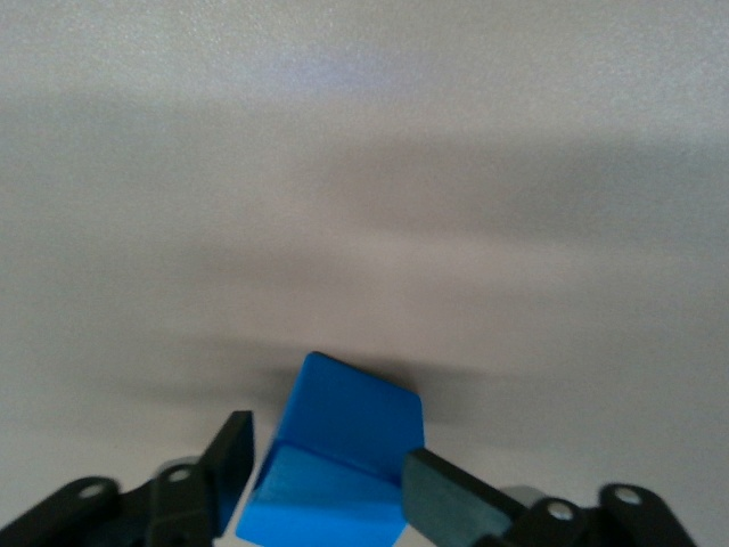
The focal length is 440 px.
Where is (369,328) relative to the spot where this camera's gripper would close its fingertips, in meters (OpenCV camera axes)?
(0.012, -0.040, 0.003)

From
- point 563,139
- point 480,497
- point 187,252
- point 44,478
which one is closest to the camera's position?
point 480,497

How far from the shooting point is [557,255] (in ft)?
0.496

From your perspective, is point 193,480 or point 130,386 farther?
point 130,386

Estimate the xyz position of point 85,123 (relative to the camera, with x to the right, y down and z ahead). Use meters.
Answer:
(-0.095, -0.051, 0.147)

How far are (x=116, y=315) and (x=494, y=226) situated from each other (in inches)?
5.83

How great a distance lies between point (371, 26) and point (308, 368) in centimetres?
11.3

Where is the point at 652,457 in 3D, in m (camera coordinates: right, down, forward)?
(0.116, 0.075, 0.179)

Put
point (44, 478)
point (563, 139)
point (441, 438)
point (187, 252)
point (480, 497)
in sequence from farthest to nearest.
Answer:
point (44, 478), point (441, 438), point (187, 252), point (563, 139), point (480, 497)

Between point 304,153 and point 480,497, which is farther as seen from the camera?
point 304,153

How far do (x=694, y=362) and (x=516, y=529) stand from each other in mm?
110

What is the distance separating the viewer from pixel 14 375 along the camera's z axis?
0.618 feet

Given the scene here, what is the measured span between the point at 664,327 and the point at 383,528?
0.120m

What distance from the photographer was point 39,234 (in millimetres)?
163

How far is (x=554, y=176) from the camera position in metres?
0.142

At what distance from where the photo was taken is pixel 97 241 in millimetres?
162

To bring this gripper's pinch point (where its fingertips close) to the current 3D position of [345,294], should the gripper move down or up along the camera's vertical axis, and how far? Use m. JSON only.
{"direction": "up", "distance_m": 0.053}

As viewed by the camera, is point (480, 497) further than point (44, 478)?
No

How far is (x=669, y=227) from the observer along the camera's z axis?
145 millimetres

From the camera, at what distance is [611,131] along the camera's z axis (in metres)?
0.136

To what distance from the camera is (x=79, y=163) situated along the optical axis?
0.152 meters

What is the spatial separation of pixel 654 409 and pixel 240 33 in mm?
200

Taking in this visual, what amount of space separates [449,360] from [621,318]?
0.064 metres

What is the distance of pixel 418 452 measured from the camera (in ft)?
0.428

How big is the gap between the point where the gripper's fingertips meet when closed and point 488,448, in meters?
0.065

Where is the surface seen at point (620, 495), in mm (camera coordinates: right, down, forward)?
(59, 52, 103)

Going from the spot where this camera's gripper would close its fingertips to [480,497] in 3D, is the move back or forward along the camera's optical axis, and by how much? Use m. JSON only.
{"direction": "back", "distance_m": 0.058}
